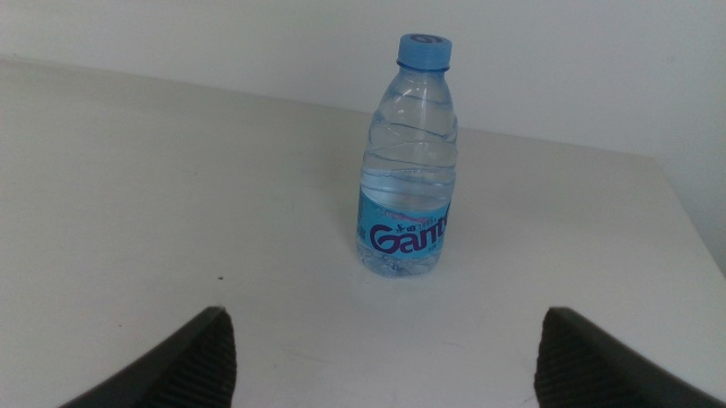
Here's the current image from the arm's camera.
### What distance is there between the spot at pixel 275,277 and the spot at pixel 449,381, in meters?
approx 0.14 m

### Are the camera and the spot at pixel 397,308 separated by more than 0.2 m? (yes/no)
Yes.

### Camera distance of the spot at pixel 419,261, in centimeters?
Its depth is about 35 cm.

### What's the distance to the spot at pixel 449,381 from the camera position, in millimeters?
Roughly 290 mm from the viewpoint.

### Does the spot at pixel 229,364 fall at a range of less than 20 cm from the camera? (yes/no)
Yes.

